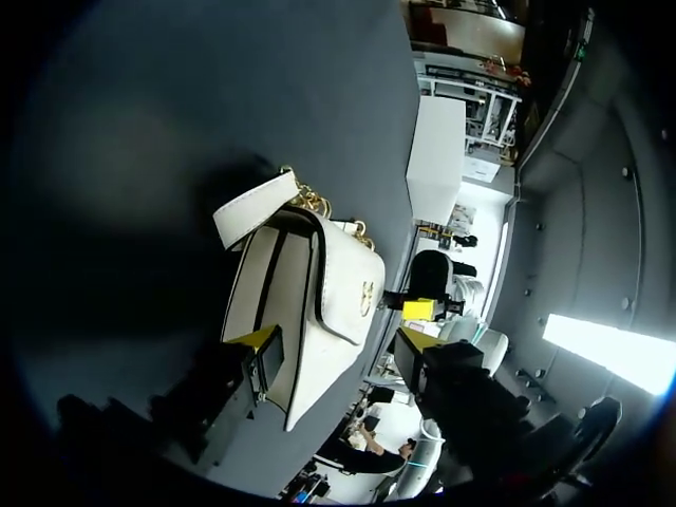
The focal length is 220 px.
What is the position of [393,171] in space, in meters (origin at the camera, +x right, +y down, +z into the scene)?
(0.114, -0.164, 0.427)

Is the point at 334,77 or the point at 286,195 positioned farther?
the point at 334,77

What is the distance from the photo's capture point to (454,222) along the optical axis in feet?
16.401

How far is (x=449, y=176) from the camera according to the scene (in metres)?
0.506

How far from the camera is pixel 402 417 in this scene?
4.034 metres

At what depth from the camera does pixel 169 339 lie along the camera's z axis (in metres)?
0.094

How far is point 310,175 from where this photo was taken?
0.602 feet

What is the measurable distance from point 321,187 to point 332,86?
10.2cm

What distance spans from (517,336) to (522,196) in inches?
123.05

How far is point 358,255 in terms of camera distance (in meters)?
0.168

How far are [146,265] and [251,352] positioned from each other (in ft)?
0.219

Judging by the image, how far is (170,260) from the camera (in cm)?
9.1

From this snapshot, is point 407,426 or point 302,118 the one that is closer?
point 302,118

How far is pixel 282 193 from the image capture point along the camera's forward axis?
0.374ft

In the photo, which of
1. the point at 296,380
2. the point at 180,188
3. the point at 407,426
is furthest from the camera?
the point at 407,426

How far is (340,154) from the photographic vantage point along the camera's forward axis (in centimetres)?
22.0

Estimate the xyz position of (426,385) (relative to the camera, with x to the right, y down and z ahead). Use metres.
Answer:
(0.034, 0.051, 0.070)

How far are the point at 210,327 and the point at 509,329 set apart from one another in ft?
17.848

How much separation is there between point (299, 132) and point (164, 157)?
0.353 feet

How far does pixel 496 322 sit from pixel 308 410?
544.7cm

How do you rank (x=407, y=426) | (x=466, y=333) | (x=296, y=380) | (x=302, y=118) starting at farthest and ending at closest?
(x=407, y=426)
(x=466, y=333)
(x=302, y=118)
(x=296, y=380)

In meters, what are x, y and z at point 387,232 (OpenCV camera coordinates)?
(0.112, -0.043, 0.497)

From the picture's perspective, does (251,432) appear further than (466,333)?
No
